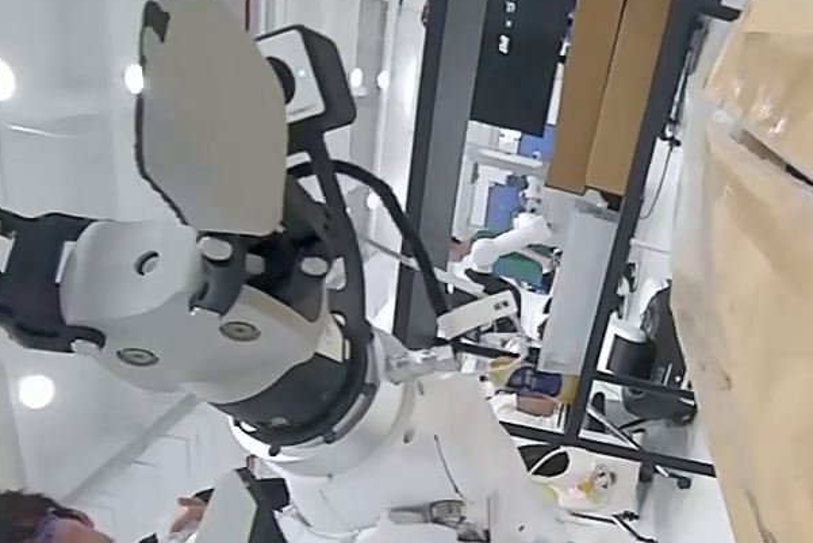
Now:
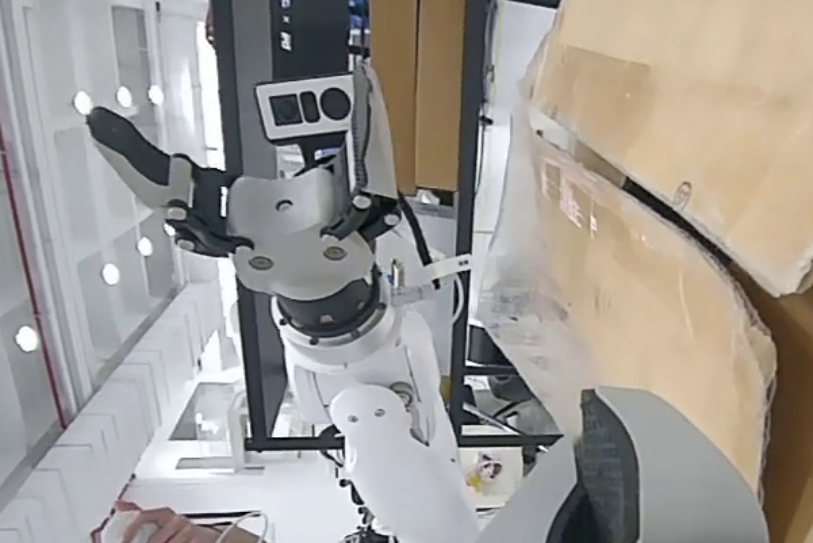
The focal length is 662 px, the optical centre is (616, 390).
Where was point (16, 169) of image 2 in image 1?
hidden
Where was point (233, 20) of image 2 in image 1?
[447, 8]
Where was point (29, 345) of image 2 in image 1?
hidden
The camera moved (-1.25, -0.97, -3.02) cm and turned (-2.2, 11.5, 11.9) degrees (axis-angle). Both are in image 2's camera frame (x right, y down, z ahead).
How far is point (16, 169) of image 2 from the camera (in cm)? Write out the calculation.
Same point in image 1: hidden, so can't triangulate
Estimated depth ~ 384.0 cm
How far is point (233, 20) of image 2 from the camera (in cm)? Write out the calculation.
Same point in image 1: (447, 8)
Lens distortion: too large to triangulate
Estimated depth ~ 80.9 cm
